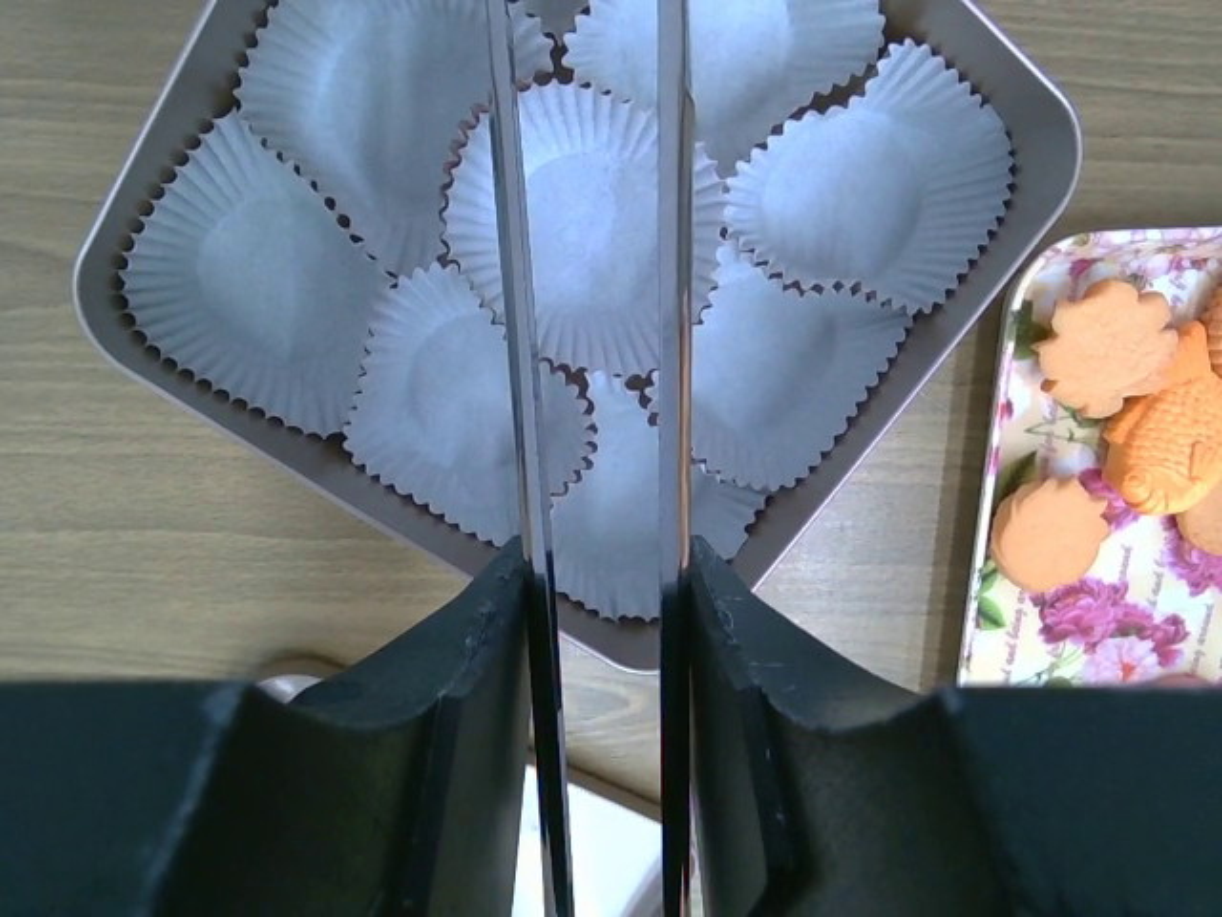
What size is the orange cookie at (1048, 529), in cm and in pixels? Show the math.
Physical span ≈ 3.9 cm
Endpoints: (1014, 581), (1080, 483)
Apparent span = √((1080 - 1014)² + (581 - 483)²) = 118 px
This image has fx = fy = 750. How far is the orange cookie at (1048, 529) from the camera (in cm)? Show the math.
Distance = focal length · physical span / apparent span = 750 · 3.9 / 118 = 24.8 cm
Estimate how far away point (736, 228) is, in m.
0.207
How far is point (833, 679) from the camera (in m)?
0.080
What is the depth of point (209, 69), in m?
0.173
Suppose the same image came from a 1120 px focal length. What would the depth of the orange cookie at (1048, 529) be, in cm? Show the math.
Distance = focal length · physical span / apparent span = 1120 · 3.9 / 118 = 37.0 cm
